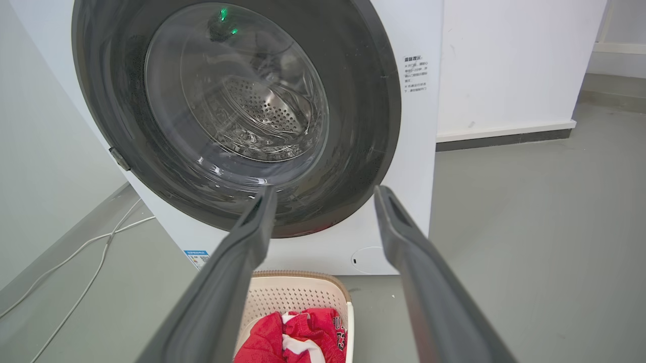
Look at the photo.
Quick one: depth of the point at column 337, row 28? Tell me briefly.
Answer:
About 11.1 in from the camera.
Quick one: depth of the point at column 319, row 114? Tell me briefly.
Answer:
About 15.7 in from the camera.
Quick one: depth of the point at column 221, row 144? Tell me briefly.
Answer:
About 19.4 in from the camera.
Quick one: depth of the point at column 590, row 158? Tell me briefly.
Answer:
About 31.5 in from the camera.
